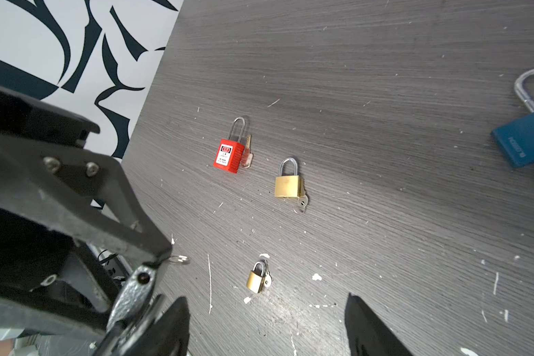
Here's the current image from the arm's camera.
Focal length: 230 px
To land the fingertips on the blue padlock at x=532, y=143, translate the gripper 8 inches right, 1 inch up and 4 inches forward.
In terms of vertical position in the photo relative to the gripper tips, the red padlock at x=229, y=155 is further up.
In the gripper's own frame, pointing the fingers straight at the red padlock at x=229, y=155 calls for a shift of 2 inches left and 2 inches down.
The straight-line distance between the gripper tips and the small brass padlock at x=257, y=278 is 9 inches.
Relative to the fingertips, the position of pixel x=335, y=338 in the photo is lower.
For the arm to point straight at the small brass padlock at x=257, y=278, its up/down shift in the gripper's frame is 6 inches down.
